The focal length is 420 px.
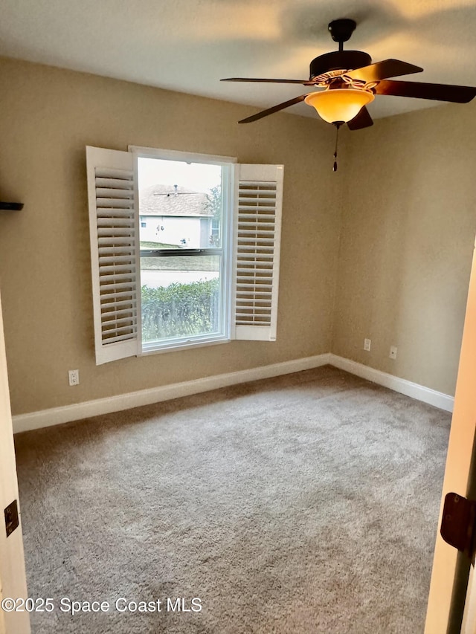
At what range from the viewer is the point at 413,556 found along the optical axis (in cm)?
200

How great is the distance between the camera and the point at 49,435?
9.89 feet

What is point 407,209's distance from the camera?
12.2 feet

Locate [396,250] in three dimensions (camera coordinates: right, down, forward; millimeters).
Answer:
(1455, -616, 3873)

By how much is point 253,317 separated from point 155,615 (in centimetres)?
254

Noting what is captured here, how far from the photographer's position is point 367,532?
7.06 ft

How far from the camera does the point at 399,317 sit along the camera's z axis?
154 inches

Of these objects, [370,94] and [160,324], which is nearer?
[370,94]

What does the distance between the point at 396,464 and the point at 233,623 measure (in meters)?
1.56

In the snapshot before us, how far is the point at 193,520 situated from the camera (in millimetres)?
2203

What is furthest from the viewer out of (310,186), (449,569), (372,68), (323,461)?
(310,186)

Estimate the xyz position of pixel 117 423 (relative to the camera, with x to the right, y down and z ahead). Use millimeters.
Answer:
(-929, 818, 3236)

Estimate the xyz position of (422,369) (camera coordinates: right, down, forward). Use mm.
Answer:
(1644, 465, 3758)

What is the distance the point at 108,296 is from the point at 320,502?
1.98 meters

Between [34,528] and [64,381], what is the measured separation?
1.23 metres

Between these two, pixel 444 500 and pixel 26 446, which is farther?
pixel 26 446

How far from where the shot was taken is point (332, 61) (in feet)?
6.28

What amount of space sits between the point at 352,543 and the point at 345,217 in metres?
3.17

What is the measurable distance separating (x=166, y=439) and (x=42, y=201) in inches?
73.6

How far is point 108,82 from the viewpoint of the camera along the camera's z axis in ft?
9.72

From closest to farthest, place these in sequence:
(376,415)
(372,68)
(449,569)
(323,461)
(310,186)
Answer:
(449,569), (372,68), (323,461), (376,415), (310,186)

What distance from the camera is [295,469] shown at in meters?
2.69

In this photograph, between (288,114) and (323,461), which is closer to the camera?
(323,461)
